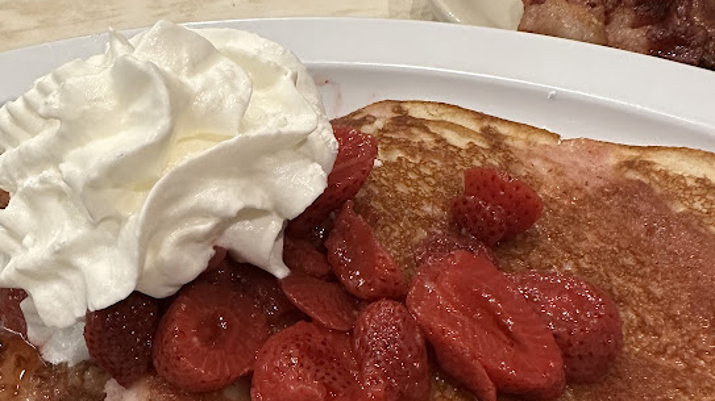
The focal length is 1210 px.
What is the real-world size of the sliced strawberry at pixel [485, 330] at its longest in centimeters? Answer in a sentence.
I make the sliced strawberry at pixel [485, 330] about 3.4 cm.

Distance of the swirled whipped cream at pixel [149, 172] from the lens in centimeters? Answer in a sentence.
The camera is 21.7 cm from the swirled whipped cream at pixel [149, 172].

